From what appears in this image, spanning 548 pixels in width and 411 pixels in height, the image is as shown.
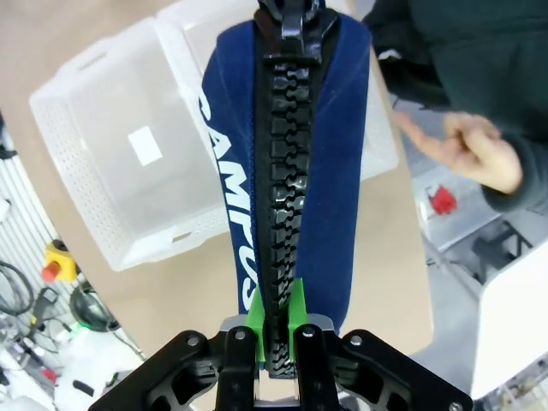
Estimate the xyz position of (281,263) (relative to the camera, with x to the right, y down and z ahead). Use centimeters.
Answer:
(0.2, 1.9, 10.9)

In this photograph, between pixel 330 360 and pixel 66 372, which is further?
pixel 66 372

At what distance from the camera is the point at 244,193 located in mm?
126

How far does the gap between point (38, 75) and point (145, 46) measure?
7.91 inches

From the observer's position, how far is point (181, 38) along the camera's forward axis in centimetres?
35.3

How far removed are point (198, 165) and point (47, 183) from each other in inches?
10.92

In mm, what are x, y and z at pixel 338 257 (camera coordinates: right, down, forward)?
(30, 23, 146)

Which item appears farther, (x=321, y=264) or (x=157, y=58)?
(x=157, y=58)

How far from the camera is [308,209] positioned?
0.129 metres

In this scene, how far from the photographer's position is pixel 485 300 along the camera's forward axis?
1.935 feet

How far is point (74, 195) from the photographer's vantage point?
1.204ft

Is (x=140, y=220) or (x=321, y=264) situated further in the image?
(x=140, y=220)

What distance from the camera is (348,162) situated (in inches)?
4.98

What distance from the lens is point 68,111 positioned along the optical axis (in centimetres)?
38.7

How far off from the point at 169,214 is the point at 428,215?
1358mm

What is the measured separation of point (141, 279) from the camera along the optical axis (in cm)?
50.3

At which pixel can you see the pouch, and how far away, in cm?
(282, 171), 9.8 cm

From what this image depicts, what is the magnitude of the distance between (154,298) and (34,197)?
388mm
